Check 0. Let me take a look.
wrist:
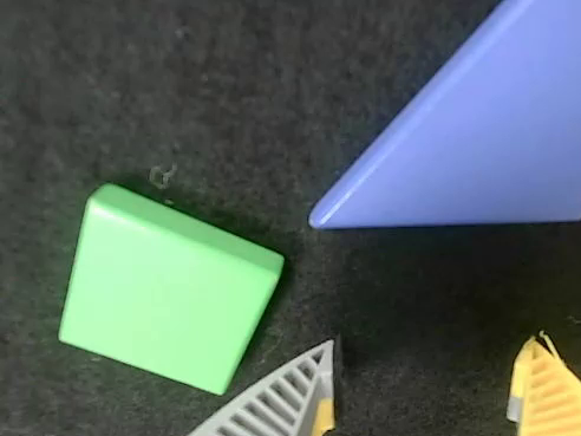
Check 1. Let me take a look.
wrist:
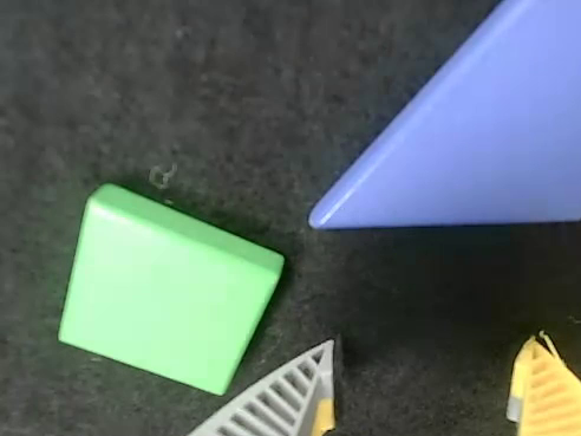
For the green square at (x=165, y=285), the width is four centimetres.
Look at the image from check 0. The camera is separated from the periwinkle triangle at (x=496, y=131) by eight centimetres.
